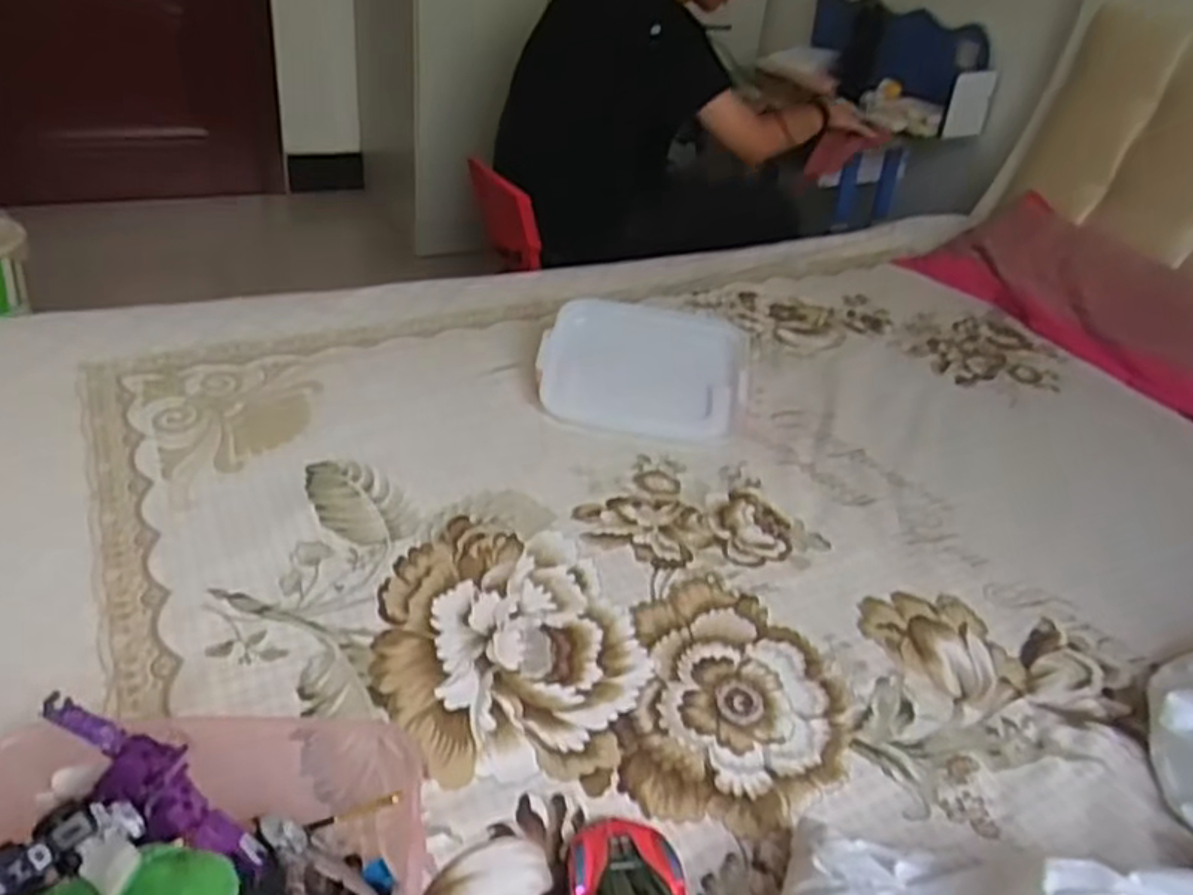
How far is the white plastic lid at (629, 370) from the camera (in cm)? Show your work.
Endpoints: (537, 353), (747, 386)
Physical span ≈ 29.3 cm
Span in the image = sqrt((747 - 537)^2 + (386 - 353)^2) = 213 px
Focal length ≈ 910 px
Depth = focal length * physical span / span in the image = 910 * 29.3 / 213 = 125.2 cm
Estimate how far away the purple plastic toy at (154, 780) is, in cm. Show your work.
Endpoints: (42, 702), (265, 863)
Physical span ≈ 16.8 cm
Span in the image = sqrt((265 - 42)^2 + (863 - 702)^2) = 275 px
Depth = focal length * physical span / span in the image = 910 * 16.8 / 275 = 55.6 cm
